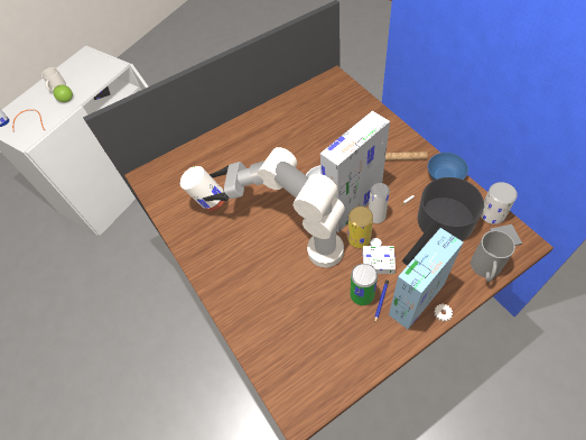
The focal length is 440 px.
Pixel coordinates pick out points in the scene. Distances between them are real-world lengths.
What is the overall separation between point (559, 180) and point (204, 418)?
168.4cm

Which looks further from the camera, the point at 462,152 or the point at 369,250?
the point at 462,152

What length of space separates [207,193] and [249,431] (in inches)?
45.07

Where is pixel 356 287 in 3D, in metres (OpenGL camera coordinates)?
(0.159, -0.169, -1.089)

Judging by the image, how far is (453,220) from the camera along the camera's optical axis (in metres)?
1.285

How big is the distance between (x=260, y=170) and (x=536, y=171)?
3.170ft

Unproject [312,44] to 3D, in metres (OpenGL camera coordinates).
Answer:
(0.068, 0.617, -1.578)

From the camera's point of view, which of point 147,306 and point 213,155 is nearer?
point 213,155

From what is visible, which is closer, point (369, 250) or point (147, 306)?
point (369, 250)

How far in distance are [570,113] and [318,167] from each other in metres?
0.753

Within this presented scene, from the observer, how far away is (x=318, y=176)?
1.054m

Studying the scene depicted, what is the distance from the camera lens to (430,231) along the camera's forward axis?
1.158 m

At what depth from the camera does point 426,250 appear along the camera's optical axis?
0.986 metres

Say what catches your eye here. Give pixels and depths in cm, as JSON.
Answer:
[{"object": "mug", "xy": [495, 247], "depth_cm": 118.5}, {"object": "can", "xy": [360, 227], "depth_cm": 117.1}, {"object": "pot", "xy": [448, 209], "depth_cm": 130.8}]

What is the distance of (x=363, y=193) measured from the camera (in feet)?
4.158

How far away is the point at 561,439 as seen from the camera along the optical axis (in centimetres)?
174.0

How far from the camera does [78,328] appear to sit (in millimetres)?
2219

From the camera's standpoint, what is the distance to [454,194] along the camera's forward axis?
1310mm
